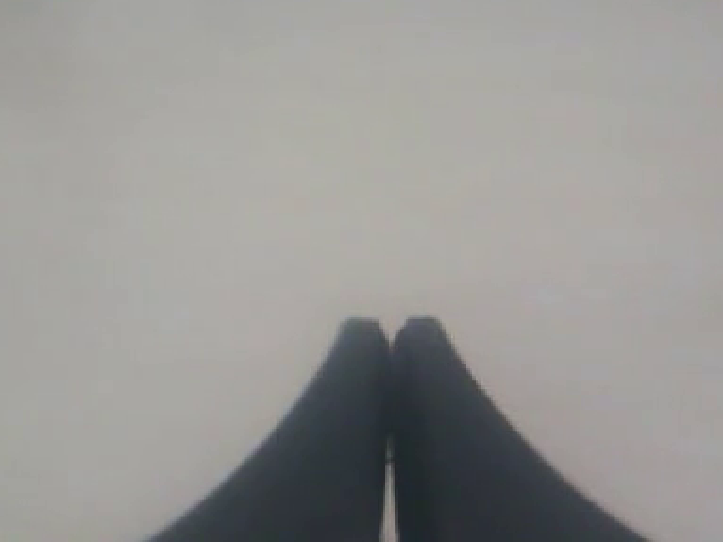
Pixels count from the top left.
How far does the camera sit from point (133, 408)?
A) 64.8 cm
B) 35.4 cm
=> B)
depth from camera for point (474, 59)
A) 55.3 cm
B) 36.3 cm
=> A)
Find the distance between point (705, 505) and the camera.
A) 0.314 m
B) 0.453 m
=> A)
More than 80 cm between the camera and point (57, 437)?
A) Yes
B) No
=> B)
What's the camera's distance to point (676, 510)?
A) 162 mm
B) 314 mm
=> B)
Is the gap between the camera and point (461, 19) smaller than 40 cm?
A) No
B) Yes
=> A)
